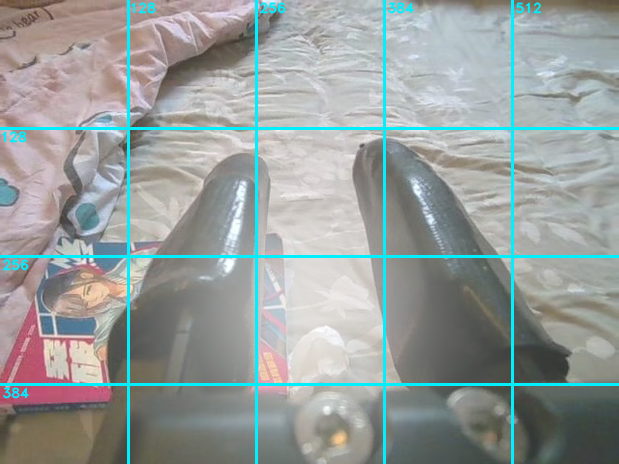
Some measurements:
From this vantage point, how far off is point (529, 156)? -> 20.4 inches
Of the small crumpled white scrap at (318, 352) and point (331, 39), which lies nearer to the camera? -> the small crumpled white scrap at (318, 352)
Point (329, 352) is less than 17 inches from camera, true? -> yes
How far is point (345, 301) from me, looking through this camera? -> 13.6 inches
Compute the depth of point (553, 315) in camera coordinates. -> 13.8 inches
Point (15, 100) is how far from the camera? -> 17.9 inches
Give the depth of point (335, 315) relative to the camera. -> 13.2 inches
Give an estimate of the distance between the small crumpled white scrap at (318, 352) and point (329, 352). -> 0.5 inches
